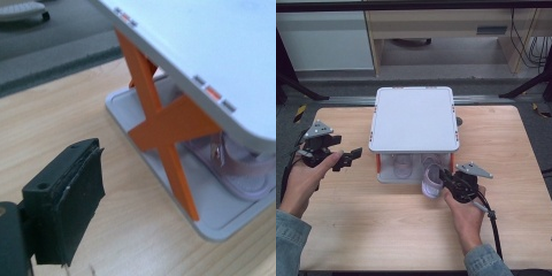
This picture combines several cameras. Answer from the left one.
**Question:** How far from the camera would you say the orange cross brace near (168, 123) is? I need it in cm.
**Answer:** About 21.3 centimetres.

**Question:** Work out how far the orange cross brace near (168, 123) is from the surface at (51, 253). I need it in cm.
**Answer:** About 15.8 centimetres.

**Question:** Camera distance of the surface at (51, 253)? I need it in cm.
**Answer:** About 7.0 centimetres.

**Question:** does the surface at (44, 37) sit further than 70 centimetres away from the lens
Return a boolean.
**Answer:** True

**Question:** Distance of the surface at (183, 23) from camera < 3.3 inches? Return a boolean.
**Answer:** False

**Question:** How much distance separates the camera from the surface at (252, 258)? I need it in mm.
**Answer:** About 239 millimetres.

